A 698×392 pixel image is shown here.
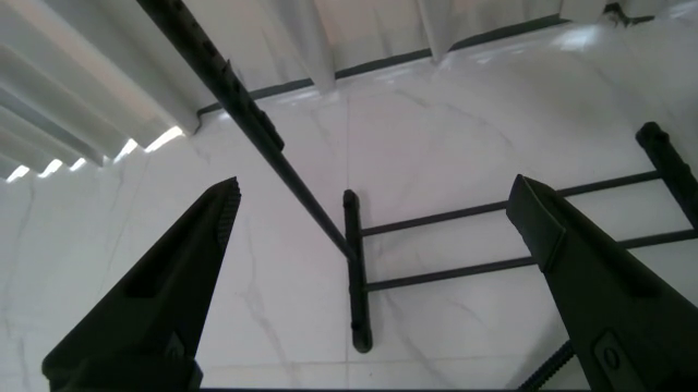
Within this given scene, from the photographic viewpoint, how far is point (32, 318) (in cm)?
111.3

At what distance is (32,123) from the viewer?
1.25 m

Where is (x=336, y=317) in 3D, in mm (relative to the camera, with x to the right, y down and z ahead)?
(-22, 285, 823)

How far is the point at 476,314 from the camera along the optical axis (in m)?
0.73

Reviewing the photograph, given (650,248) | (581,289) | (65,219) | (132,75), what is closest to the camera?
(581,289)

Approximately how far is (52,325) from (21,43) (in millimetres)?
853

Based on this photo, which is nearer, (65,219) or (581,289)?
(581,289)

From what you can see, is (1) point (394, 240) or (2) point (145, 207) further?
(2) point (145, 207)

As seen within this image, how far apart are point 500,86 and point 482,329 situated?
0.69 metres

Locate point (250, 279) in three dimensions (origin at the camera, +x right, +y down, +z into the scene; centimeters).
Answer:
(-25.7, 22.6, 94.8)

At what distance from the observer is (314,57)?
1.14 meters

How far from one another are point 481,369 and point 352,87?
91.5 cm

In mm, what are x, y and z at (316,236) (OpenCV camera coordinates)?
(-78, 111, 950)

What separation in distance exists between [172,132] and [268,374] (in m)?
0.99

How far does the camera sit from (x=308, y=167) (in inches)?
42.91

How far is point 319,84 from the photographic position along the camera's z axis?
1.20 meters

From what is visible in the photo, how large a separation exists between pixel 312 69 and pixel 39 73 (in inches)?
35.74

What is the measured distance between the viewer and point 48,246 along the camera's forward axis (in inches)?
49.79

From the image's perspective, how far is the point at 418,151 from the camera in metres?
0.99

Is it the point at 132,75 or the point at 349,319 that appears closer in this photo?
the point at 349,319

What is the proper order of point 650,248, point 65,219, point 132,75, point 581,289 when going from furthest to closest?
point 65,219
point 132,75
point 650,248
point 581,289

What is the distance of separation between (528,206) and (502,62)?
1044 millimetres

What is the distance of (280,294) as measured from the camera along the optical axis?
0.90 meters
